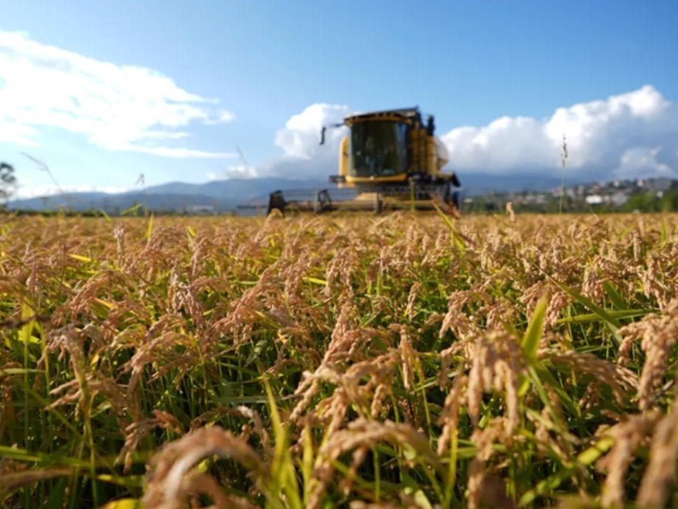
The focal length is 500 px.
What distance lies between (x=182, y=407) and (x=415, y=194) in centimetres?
1473

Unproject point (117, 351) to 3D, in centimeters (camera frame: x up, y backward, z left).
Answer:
(-32, -161, 73)

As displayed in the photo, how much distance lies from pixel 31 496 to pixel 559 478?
1184 millimetres

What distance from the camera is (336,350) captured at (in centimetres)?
117

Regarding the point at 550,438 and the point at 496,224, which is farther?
the point at 496,224

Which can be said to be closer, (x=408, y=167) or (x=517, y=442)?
(x=517, y=442)

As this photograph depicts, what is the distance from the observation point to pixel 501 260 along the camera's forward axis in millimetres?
2437

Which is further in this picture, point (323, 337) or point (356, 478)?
point (323, 337)

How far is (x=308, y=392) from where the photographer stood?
0.92 m

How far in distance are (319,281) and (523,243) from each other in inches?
57.4

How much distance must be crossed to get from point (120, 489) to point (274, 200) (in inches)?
580

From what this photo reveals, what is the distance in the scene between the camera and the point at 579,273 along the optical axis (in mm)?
2325

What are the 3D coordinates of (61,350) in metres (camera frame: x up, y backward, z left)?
(-0.27, -1.36, 0.78)

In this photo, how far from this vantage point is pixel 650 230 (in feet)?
13.8

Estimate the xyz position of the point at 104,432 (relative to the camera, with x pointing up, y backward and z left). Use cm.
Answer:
(-47, -129, 62)

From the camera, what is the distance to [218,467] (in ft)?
4.35

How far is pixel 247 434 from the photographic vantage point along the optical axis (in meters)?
1.16

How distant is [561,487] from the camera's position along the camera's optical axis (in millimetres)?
1176

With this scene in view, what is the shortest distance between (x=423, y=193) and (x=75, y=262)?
14.5 metres

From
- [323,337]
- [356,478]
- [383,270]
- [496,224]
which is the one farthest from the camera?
[496,224]

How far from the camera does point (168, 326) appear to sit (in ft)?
4.41

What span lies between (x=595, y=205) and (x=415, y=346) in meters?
7.88

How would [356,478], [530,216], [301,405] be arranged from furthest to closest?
[530,216] > [301,405] > [356,478]
